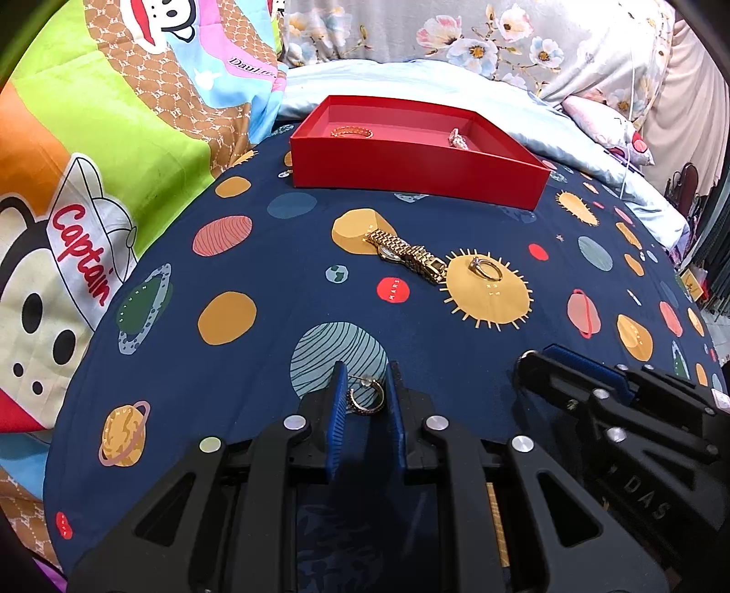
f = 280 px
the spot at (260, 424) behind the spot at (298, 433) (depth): 3.4 cm
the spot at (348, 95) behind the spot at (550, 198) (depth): 7.6 cm
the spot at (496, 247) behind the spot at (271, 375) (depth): 7.4 cm
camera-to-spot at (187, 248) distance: 17.7 cm
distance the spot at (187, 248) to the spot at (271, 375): 12.7 cm
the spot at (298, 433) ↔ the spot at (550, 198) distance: 35.2 cm
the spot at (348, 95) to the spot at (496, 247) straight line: 33.4 cm
